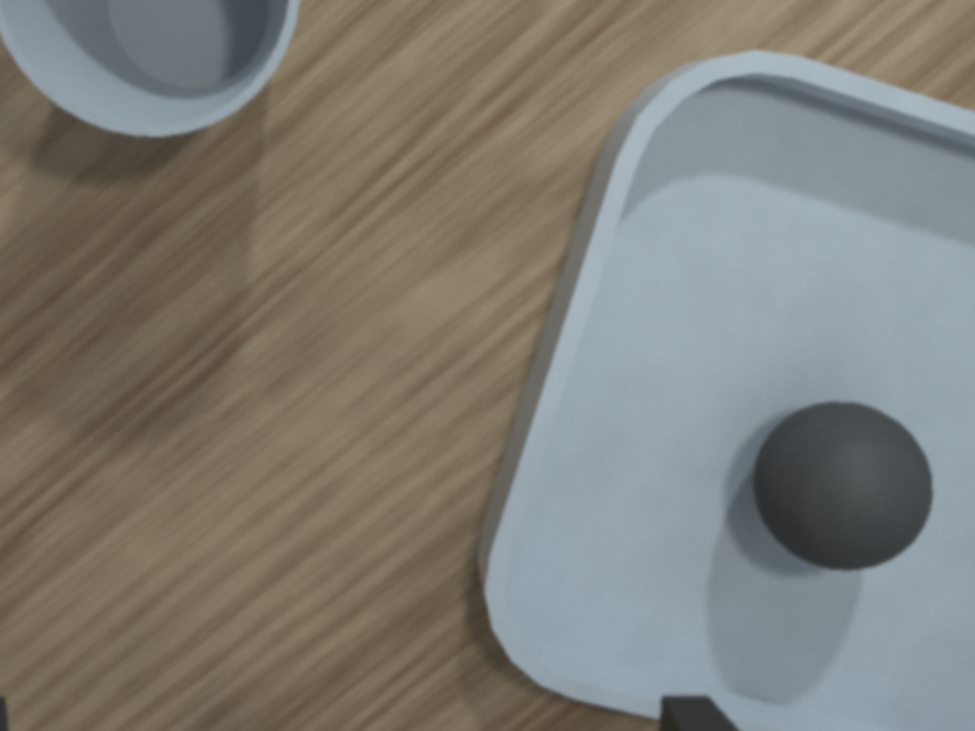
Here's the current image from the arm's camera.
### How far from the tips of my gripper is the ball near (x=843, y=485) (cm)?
Close to 26.8 cm.

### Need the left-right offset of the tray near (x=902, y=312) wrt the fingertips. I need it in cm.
It comes to 20.6 cm right.

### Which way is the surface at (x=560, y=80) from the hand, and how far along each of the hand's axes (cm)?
Move the gripper 6.7 cm right, 9.7 cm up and 26.9 cm forward.

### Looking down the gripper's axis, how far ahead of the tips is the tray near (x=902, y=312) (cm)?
27.1 cm along the approach axis.

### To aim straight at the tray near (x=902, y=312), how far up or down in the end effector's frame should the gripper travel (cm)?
Jog 0.8 cm up.

